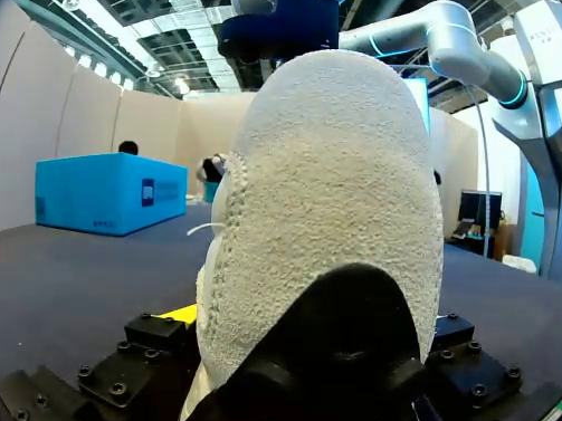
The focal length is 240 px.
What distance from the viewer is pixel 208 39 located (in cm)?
372.2

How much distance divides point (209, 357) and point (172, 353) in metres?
0.020

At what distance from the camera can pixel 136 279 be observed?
191mm

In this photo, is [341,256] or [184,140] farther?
[184,140]

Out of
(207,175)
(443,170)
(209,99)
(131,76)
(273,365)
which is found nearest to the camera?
(273,365)

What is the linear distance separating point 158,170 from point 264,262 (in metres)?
0.501

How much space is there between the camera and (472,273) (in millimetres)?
236

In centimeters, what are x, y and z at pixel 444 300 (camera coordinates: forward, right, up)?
(17.0, 15.0, -8.5)

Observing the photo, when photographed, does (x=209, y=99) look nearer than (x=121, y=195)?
No

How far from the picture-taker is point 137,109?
81.51 inches

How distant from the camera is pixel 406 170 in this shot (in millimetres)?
62

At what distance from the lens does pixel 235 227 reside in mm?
64

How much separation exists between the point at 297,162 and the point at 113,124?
269.8 centimetres

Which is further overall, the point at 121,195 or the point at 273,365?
the point at 121,195

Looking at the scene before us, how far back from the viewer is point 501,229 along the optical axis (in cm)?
161.4

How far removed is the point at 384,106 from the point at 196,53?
239.15 inches

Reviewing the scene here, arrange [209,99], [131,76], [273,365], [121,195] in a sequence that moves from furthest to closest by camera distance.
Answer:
[131,76], [209,99], [121,195], [273,365]

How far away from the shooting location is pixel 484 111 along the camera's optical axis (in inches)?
87.42

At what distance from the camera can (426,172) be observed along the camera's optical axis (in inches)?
2.48

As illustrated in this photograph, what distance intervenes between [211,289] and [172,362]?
0.119 feet

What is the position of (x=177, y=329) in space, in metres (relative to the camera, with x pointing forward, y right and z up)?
(0.078, -0.042, -0.046)

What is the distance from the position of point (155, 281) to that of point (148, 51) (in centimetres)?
612.5

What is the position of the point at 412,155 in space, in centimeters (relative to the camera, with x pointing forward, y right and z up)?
(6.3, 4.0, 1.7)
